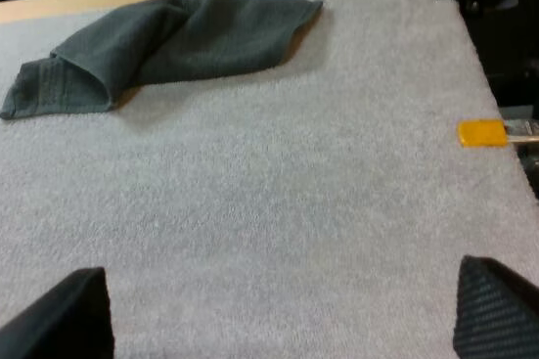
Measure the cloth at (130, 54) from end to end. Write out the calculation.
Physical size ≈ 32.1 cm
Edges: (13, 85), (321, 4)
Apparent size = √((321 − 13)² + (85 − 4)²) = 318 px
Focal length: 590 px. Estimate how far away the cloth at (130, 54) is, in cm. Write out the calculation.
Depth = focal length × physical size / apparent size = 590 × 32.1 / 318 = 59.6 cm
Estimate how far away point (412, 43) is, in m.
0.566
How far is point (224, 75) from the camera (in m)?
0.574
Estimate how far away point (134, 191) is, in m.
0.488
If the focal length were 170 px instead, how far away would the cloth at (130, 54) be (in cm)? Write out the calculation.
Depth = focal length × physical size / apparent size = 170 × 32.1 / 318 = 17.2 cm
